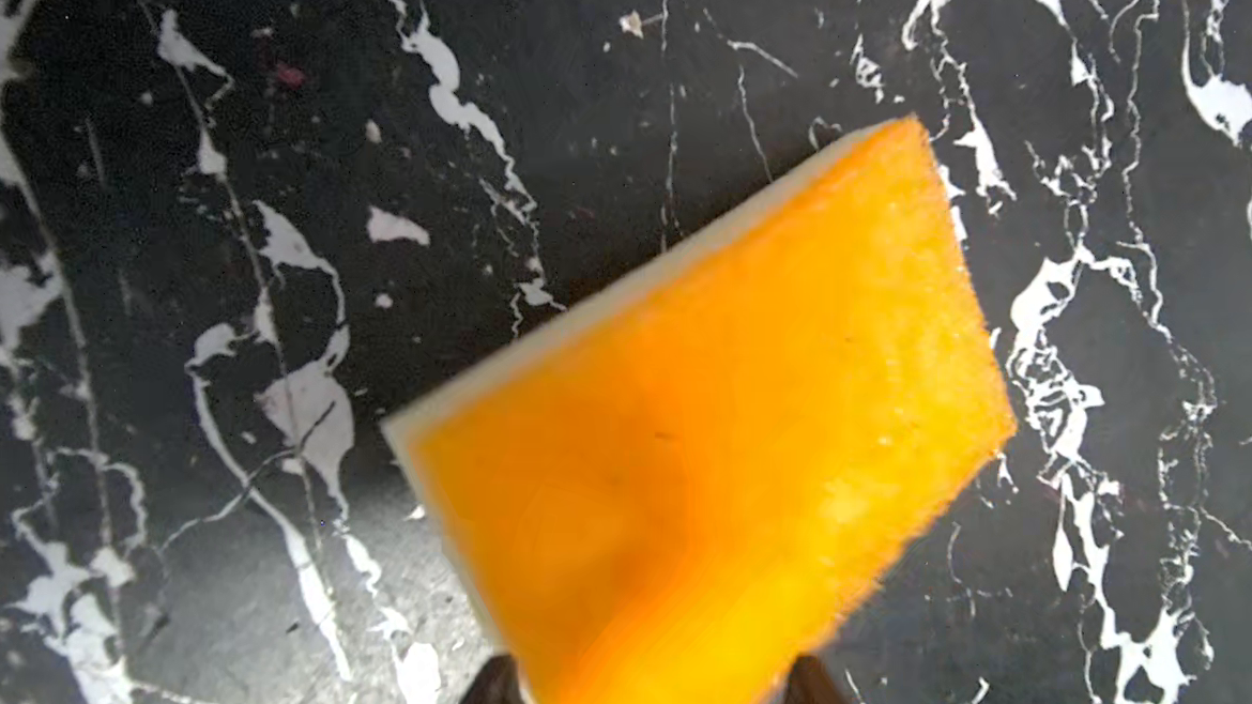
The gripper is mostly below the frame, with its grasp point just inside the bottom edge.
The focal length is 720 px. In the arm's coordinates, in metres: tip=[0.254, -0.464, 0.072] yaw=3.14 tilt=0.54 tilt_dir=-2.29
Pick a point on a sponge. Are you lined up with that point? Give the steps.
Sponge: at (711, 463)
Where the gripper would land: (612, 618)
Offset right in the image ≈ 0.019 m
Offset up in the image ≈ 0.020 m
Image right, in the arm's axes = (cos(yaw), sin(yaw)) = (cos(3.14), sin(3.14)) = (-1.000, 0.002)
Image up, in the arm's axes = (-sin(yaw), cos(yaw)) = (-0.002, -1.000)
Move = offset right × image right + offset up × image up = 0.019 × (-1.000, 0.002) + 0.020 × (-0.002, -1.000) = (-0.019, -0.020) m
New position = tip + move = (0.254, -0.464) + (-0.019, -0.020) = (0.235, -0.484) m
Distance to move = √((-0.019)² + (-0.020)²) = 0.028 m
Lined up (within 0.02 m)? 0.028 ≥ 0.02, so no
